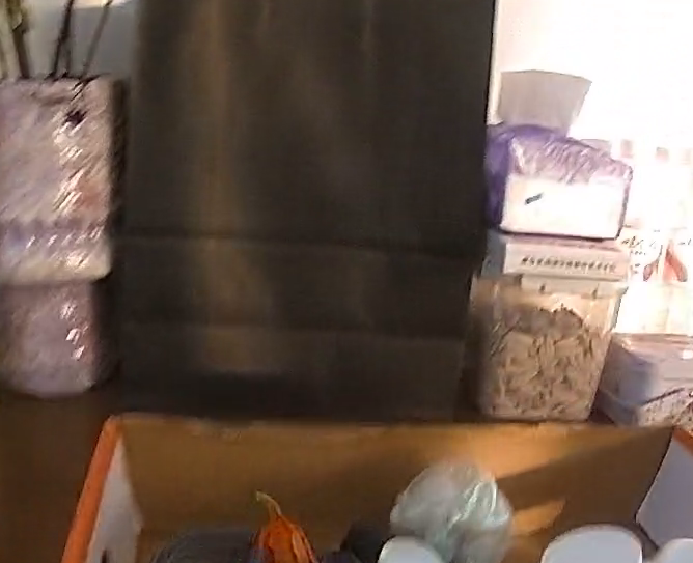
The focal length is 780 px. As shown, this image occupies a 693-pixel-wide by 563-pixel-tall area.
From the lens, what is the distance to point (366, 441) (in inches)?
15.77

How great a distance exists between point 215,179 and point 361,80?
0.410ft

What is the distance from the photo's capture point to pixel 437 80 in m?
0.53

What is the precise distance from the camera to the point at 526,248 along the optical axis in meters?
0.52

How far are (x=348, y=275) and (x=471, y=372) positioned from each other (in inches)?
5.36

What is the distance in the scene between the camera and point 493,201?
21.37 inches

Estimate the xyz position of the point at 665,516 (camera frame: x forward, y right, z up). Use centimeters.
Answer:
(41.9, 19.2, -13.5)

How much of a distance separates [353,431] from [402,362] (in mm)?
184

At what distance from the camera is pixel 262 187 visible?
21.55 inches

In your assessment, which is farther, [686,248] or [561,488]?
[686,248]

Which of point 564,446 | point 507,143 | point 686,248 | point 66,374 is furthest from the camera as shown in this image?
point 686,248

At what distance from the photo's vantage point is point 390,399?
58.3 centimetres

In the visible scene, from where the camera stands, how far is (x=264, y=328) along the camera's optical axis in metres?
0.57

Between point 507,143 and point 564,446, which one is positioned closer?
point 564,446

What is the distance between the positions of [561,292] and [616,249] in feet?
0.18

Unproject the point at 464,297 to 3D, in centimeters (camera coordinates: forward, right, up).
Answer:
(56.6, 8.6, -1.1)

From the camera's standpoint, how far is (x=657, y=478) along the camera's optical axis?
1.427ft

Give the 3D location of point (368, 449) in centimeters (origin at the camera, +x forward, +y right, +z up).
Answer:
(40.1, 1.2, -8.8)

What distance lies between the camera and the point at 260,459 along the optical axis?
1.293 ft

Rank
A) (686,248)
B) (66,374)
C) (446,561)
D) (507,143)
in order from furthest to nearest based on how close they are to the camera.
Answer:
1. (686,248)
2. (66,374)
3. (507,143)
4. (446,561)

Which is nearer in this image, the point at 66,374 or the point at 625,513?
the point at 625,513

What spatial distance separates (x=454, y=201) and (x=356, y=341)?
0.13 m

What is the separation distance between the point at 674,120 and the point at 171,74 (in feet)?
1.48
